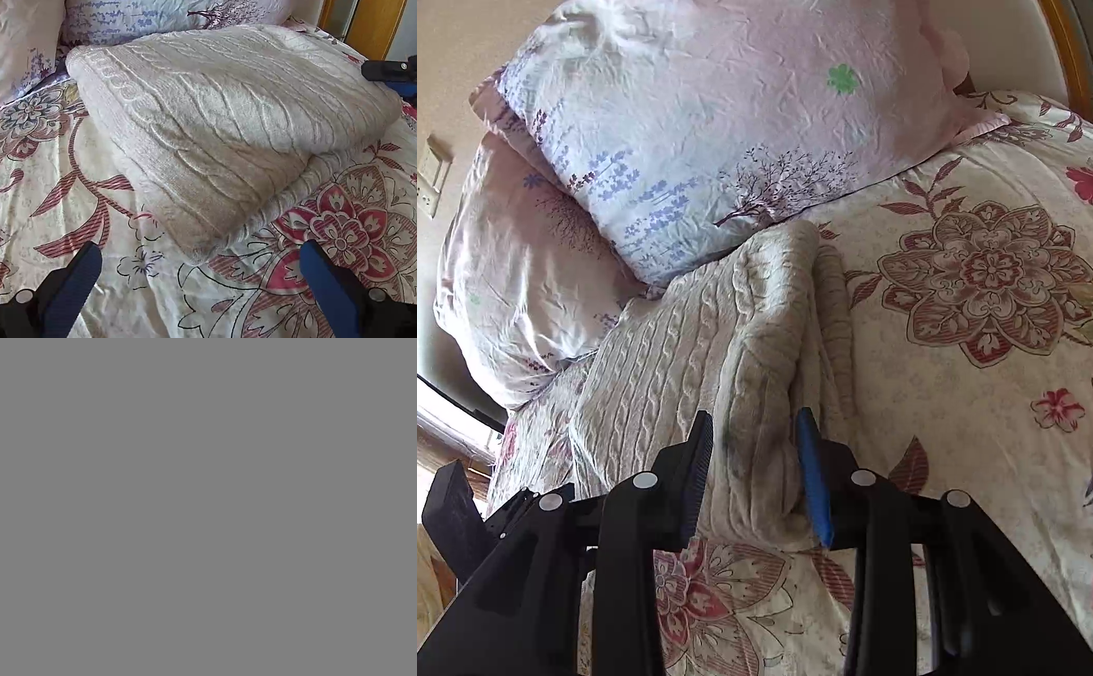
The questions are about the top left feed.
**Question:** How far away from the viewer does the surface at (374, 52) sit in cm? Roughly is fine. Say it as you would aloud.
**Answer:** one hundred twenty-one centimetres

**Question:** How far away from the viewer does the surface at (70, 86) sit in cm? Roughly is fine. Say it as you would aloud.
**Answer:** twenty-two centimetres

**Question:** How far away from the viewer does the surface at (12, 245) sit in cm? Roughly is fine. Say it as you would aloud.
**Answer:** eleven centimetres

**Question:** How far away from the viewer does the surface at (197, 17) sit in cm? Roughly is fine. Say it as you would aloud.
**Answer:** twenty-nine centimetres

**Question:** How far away from the viewer does the surface at (82, 243) sit in cm? Roughly is fine. Say it as you would aloud.
**Answer:** twelve centimetres

**Question:** How far away from the viewer does the surface at (243, 107) sit in cm? Roughly is fine. Say it as you would aloud.
**Answer:** thirteen centimetres

**Question:** Please tell me the depth of the surface at (389, 142) as seen from the camera. [cm] Roughly is fine. Say it as you would aloud.
**Answer:** twenty-three centimetres

